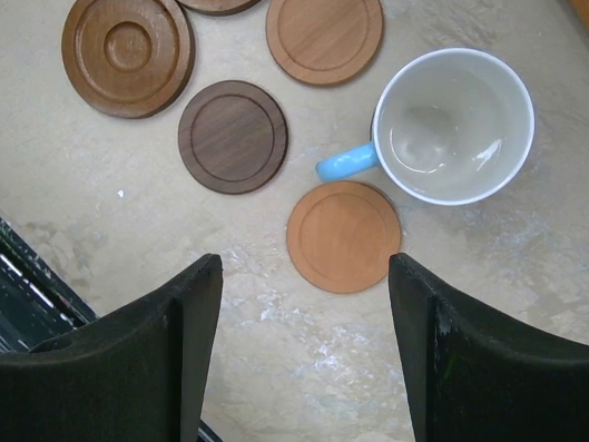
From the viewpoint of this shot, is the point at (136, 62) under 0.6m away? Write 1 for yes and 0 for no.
1
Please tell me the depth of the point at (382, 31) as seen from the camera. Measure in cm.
It's roughly 32.4cm from the lens.
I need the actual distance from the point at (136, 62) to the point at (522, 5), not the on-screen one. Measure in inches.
It comes to 11.8in.
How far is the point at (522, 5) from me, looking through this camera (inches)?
Looks like 12.3in.
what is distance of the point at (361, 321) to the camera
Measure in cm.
Estimated at 35.8cm.
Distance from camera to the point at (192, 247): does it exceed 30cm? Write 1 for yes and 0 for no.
1
